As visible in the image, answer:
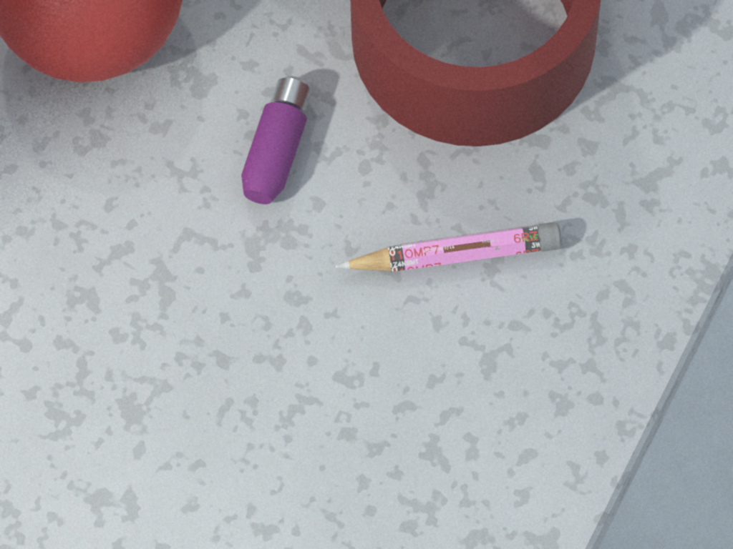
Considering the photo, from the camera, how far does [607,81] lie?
4.054 ft

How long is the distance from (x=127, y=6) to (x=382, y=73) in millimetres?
100

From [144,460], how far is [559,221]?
0.183 m

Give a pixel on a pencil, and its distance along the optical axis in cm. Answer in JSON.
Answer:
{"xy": [460, 249], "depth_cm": 119.7}

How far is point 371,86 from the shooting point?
1.225 m

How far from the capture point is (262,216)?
121.4 cm

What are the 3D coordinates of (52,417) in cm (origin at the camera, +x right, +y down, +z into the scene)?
(-11.7, 5.3, 118.3)

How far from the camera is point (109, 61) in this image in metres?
1.197

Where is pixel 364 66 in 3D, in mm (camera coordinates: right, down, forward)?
(-1, -80, 1220)

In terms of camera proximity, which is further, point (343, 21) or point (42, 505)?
point (343, 21)

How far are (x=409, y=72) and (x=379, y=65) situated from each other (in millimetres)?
20

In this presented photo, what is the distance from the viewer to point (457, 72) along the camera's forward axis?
118.4cm

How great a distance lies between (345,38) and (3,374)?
0.191 meters

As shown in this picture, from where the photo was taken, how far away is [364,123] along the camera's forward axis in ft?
4.034

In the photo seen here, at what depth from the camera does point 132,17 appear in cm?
118.8

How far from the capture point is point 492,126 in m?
1.210
